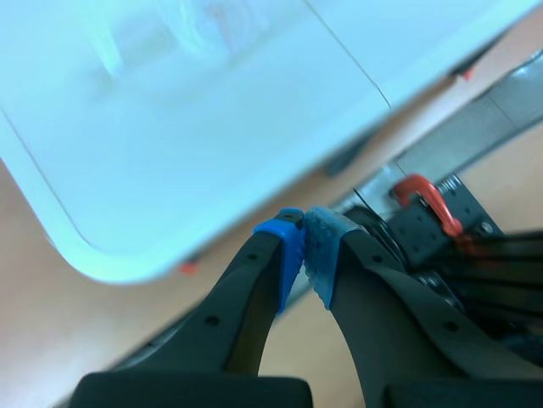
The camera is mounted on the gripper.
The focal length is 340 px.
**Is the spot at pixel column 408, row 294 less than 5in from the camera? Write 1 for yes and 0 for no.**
1

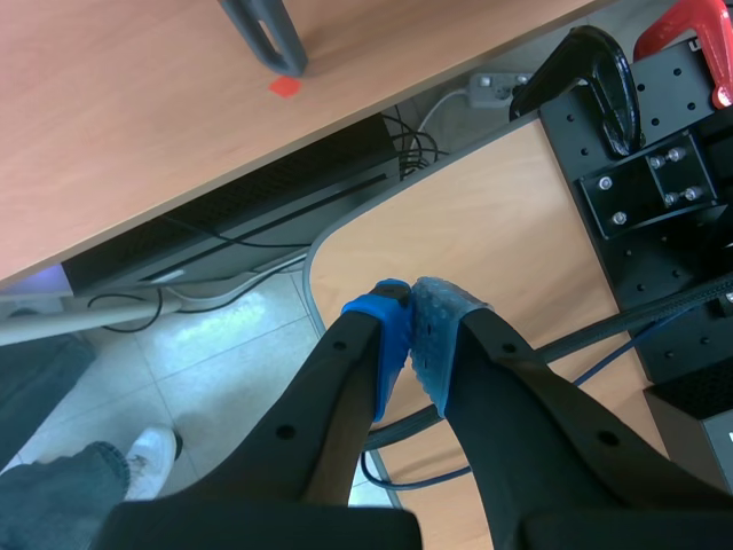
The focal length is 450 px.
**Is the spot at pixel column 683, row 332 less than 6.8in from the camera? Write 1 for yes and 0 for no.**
0

